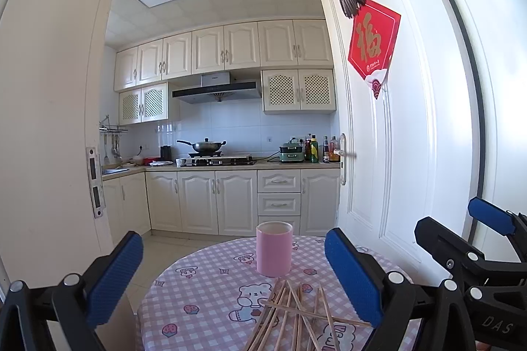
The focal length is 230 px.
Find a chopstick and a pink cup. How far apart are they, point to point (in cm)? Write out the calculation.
Chopstick: pixel (331, 324), depth ≈ 27.1 cm
Pink cup: pixel (274, 234), depth ≈ 44.6 cm
Gap across the image ≈ 13.2 cm
Depth gap = 44.6 - 27.1 = 17.5 cm
Total distance = sqrt(gap across the image^2 + depth gap^2) = sqrt(13.2^2 + 17.5^2) = 21.9 cm
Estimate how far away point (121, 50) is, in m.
2.424
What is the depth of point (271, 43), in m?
2.050
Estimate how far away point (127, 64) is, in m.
2.425
